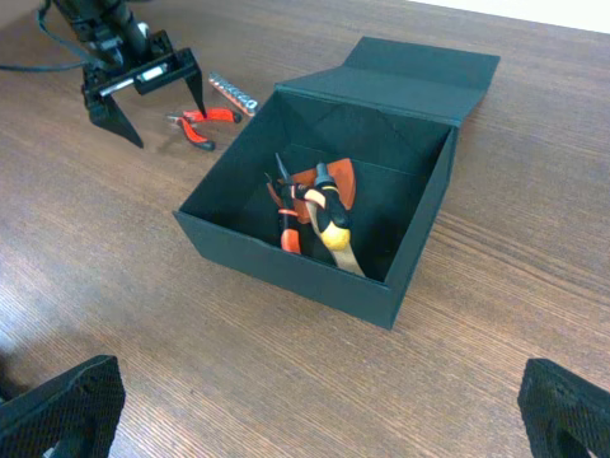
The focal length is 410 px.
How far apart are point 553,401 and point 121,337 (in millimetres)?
391

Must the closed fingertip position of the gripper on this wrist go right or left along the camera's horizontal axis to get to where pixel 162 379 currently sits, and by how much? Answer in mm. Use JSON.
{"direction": "left", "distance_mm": 128}

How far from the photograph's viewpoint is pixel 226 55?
65.2 cm

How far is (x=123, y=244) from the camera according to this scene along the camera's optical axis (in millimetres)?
460

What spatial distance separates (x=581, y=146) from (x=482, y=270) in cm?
20.2

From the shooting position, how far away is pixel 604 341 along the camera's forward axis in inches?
12.68

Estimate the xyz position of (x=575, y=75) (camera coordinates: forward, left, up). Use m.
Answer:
(0.507, -0.344, 0.195)

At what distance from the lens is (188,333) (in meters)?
0.385

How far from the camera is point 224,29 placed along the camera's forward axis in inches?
27.63

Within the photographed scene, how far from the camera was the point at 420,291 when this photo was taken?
0.373 meters

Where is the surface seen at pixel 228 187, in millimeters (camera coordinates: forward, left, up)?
(421, 77, 42)

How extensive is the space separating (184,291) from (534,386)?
367 mm

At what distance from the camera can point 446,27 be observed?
61.1 cm

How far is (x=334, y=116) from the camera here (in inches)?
17.19

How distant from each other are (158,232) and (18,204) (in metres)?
0.208

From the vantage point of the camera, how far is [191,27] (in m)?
0.725

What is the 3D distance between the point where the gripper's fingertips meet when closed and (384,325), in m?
0.270

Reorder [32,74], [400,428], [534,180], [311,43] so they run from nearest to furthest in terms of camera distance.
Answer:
[400,428] → [534,180] → [311,43] → [32,74]

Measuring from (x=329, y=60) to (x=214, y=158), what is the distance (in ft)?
0.773

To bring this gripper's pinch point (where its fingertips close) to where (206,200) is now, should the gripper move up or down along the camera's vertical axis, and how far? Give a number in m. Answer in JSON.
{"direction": "up", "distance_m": 0.062}

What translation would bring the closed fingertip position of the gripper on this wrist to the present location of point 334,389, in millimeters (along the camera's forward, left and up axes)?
(241, -21, -97)

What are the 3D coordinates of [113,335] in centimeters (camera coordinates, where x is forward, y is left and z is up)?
(39.7, 18.1, -10.1)

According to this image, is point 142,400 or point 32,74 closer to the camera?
point 142,400

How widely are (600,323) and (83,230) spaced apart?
0.528 m

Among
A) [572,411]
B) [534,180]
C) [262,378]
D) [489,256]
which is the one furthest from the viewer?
[534,180]

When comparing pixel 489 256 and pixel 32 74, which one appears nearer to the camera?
pixel 489 256

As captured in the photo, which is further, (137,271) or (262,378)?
(137,271)
